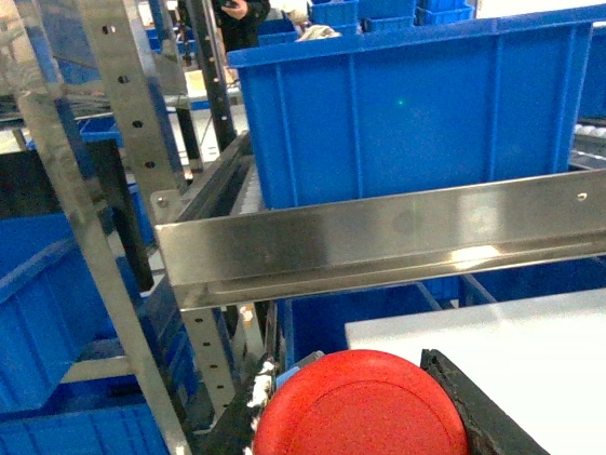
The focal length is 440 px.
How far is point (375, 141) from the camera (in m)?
0.429
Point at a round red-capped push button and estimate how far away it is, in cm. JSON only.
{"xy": [361, 437], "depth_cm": 7.2}
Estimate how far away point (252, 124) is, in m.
0.432
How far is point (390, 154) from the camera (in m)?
0.437
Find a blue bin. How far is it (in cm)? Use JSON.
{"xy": [418, 108], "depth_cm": 41.8}
